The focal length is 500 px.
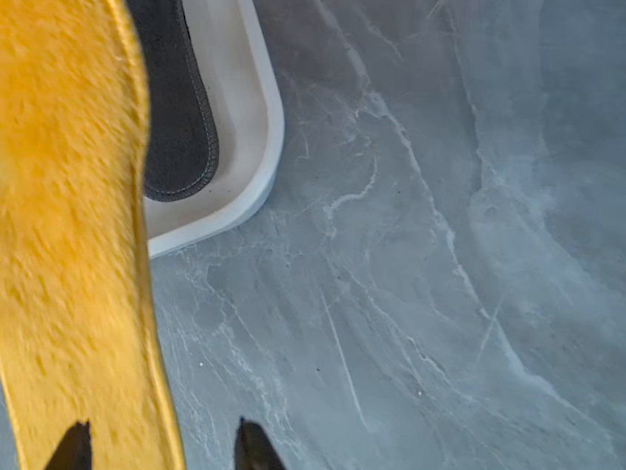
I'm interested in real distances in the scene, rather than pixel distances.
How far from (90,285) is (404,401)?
193mm

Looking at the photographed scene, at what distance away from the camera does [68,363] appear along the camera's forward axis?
15.3cm

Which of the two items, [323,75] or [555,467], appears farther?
[323,75]

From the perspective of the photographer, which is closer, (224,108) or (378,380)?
(378,380)

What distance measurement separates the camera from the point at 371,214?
0.31m

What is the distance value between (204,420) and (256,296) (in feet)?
0.24

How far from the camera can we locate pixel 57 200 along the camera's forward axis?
139 millimetres

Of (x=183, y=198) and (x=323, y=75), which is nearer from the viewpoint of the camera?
(x=183, y=198)

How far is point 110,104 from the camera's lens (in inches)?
5.03

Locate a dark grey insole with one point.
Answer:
[159,44]

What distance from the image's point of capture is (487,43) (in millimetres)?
315

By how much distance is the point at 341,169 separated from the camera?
311 millimetres

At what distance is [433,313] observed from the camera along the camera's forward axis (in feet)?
0.97

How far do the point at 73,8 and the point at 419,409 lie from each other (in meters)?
0.25

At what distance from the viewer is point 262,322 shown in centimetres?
30.1

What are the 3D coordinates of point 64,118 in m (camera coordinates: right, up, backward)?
(-0.072, 0.032, -0.131)

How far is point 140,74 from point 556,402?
247 millimetres

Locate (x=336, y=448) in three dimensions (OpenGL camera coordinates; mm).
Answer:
(8, -102, -289)
